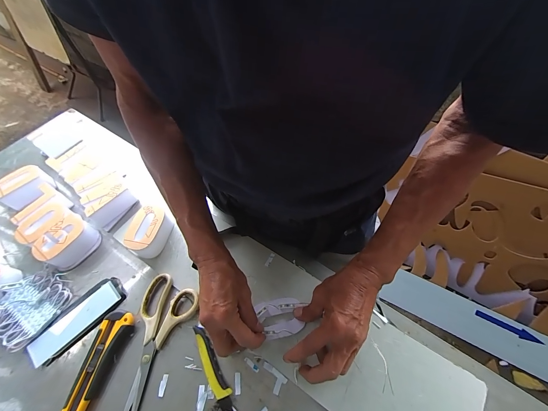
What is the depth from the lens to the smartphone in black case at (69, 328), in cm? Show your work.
Opposite edges: (31, 359), (121, 284)
True size across the line of sight ~ 18.5 cm
Apparent size = sqrt((121 - 31)**2 + (359 - 284)**2) = 117 px
Focal length ~ 250 px
Distance from the camera = focal length * true size / apparent size = 250 * 18.5 / 117 = 39.5 cm
